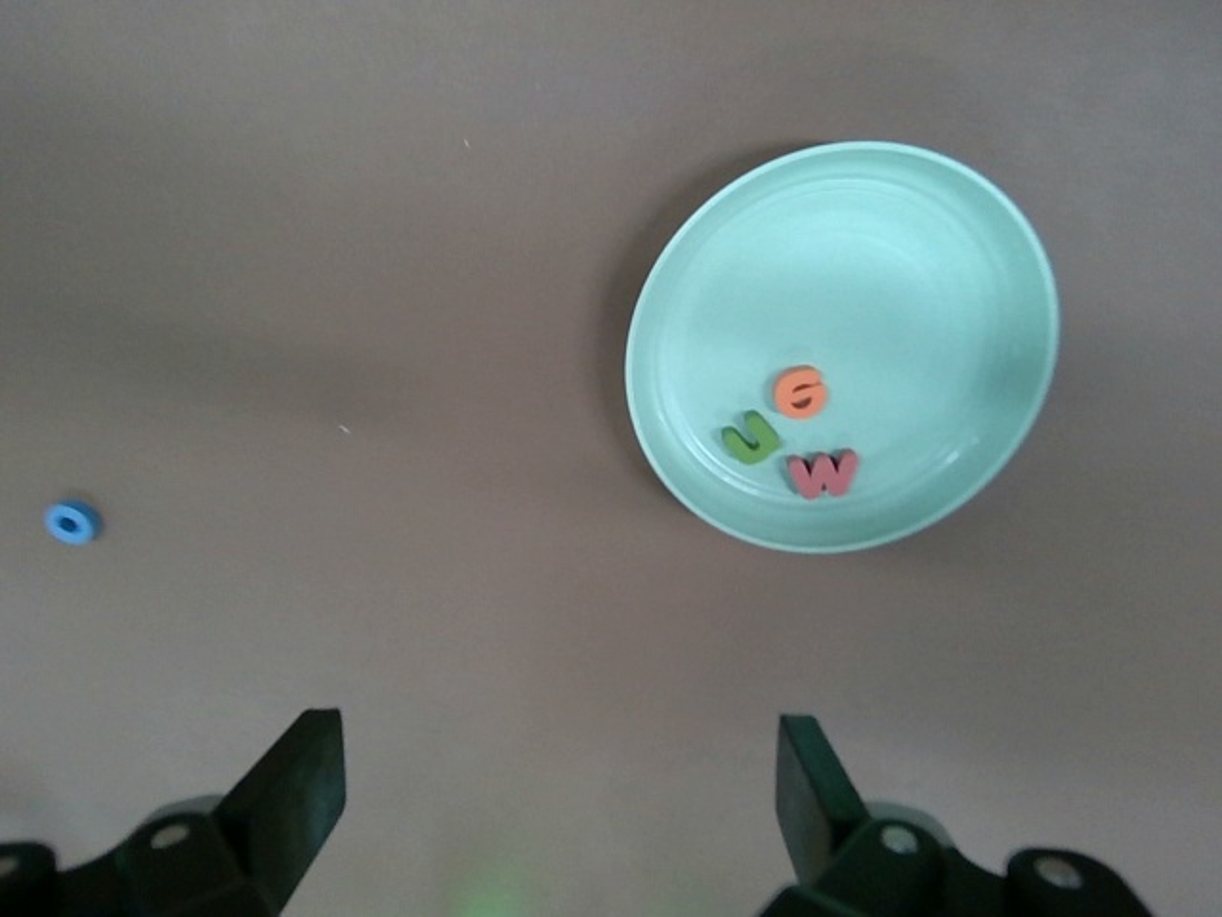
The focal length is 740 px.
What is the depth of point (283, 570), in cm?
43.2
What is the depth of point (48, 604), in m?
0.45
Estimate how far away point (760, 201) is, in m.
0.33
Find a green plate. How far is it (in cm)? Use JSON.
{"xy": [841, 346], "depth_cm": 36.0}
